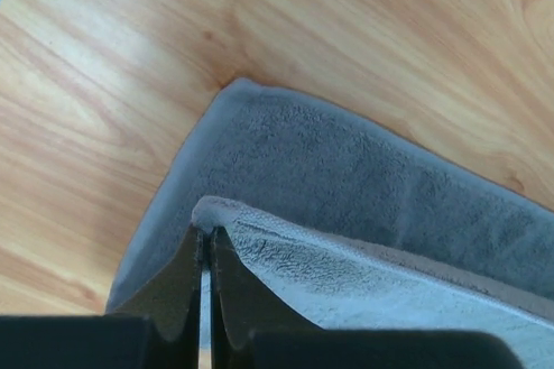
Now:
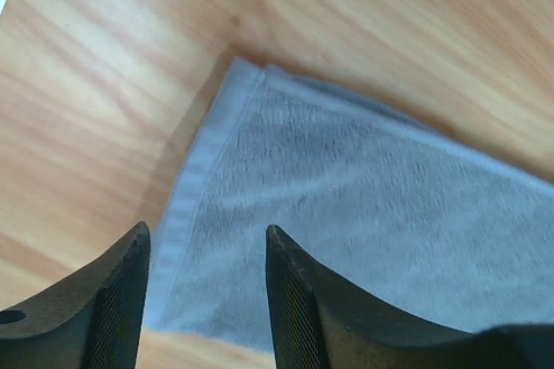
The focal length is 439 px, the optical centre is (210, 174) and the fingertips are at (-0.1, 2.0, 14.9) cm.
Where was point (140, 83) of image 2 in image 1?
[121, 95]
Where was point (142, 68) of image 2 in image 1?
[123, 81]
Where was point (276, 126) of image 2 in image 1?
[260, 134]
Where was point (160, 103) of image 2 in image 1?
[140, 113]
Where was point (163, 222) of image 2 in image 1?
[144, 227]
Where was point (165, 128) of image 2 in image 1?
[144, 136]
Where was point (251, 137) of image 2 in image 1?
[237, 144]
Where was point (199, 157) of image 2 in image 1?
[184, 164]
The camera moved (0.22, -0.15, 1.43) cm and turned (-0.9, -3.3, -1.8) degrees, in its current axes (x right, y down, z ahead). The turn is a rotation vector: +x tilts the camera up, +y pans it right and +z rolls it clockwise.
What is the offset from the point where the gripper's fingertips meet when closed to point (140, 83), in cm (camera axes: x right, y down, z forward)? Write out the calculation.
Match in image 1: (121, 95)
Lens distortion: small
Without the rotation = (121, 95) rotated by (0.9, 3.3, 1.8) degrees = (149, 86)
Parallax in x = 149 - 140 = 9 px, too small to triangulate
Depth ~ 20.1 cm
Right of the camera = (x - centre x) * depth / focal length = (140 - 210) * 20.1 / 439 = -3.2 cm
Down from the camera = (y - centre y) * depth / focal length = (83 - 174) * 20.1 / 439 = -4.2 cm
From the fingertips = (right, down, depth) - fingertips = (-3.2, -4.2, 20.1) - (-0.1, 2.0, 14.9) = (-3.1, -6.2, 5.2) cm
Between the fingers? no
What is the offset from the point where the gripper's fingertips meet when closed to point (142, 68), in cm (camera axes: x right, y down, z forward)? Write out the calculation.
Match in image 1: (123, 81)
Lens distortion: small, but the point shifts too little to triangulate reliably
Depth ~ 19.7 cm
Right of the camera = (x - centre x) * depth / focal length = (142 - 210) * 19.7 / 439 = -3.1 cm
Down from the camera = (y - centre y) * depth / focal length = (68 - 174) * 19.7 / 439 = -4.8 cm
From the fingertips = (right, down, depth) - fingertips = (-3.1, -4.8, 19.7) - (-0.1, 2.0, 14.9) = (-3.0, -6.8, 4.8) cm
Between the fingers? no
